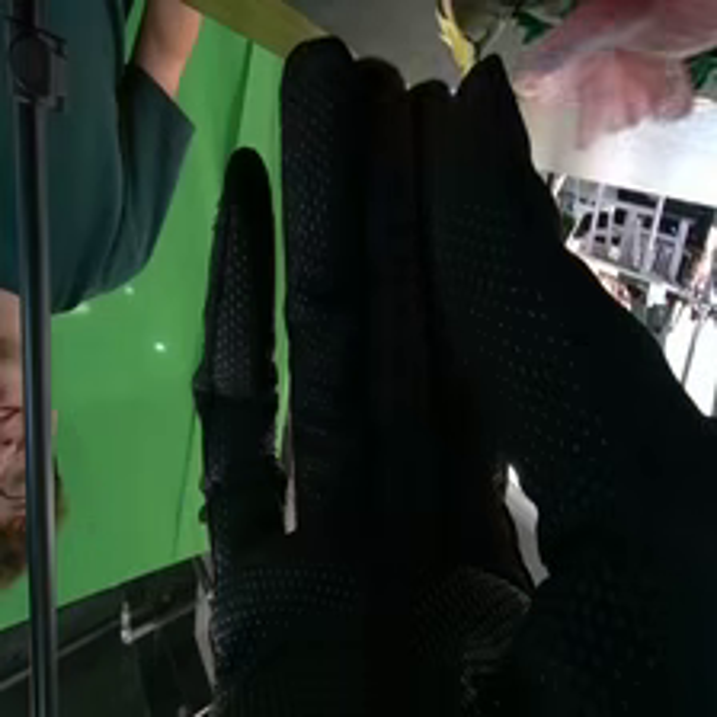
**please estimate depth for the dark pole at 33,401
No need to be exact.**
31cm

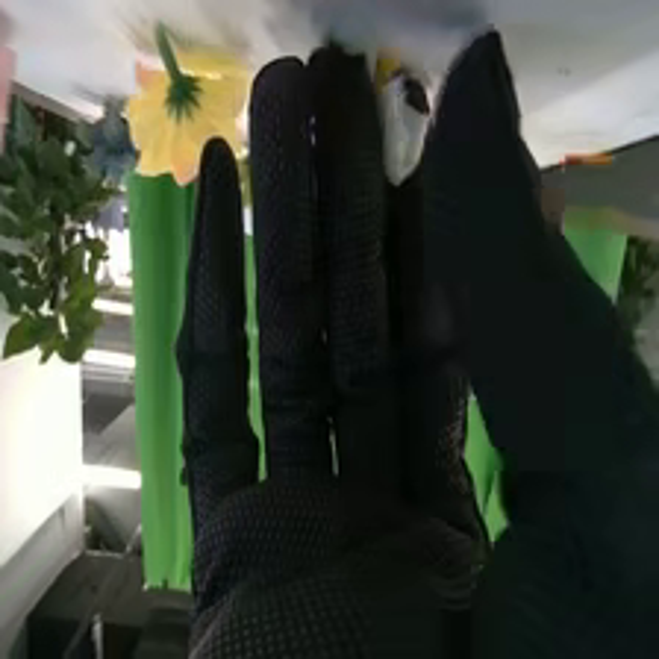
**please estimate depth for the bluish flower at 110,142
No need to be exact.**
19cm

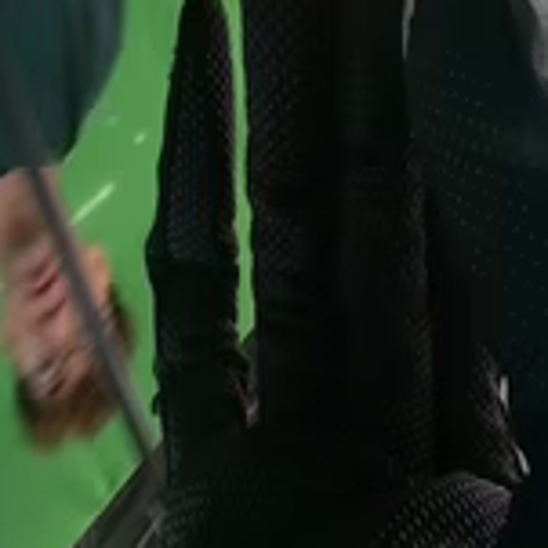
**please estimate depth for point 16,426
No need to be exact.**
128cm

